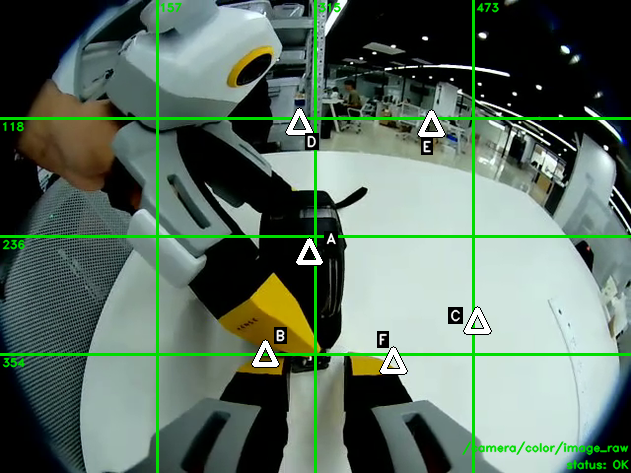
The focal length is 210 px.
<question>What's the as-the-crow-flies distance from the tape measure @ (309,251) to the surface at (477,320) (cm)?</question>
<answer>Close to 18.0 cm.</answer>
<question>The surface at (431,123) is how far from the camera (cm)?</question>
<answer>Estimated at 345.3 cm.</answer>
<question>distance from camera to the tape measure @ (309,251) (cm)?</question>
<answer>10.1 cm.</answer>
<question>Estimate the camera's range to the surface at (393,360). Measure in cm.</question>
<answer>13.2 cm from the camera.</answer>
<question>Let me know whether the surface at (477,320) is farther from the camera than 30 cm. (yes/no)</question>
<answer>no</answer>
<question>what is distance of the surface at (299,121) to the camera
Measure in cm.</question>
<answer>96.3 cm.</answer>
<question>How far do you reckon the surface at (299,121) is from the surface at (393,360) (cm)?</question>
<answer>Best guess: 115.0 cm.</answer>
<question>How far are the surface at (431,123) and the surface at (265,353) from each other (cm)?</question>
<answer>About 506.0 cm.</answer>
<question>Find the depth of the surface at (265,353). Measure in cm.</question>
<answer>Close to 13.3 cm.</answer>
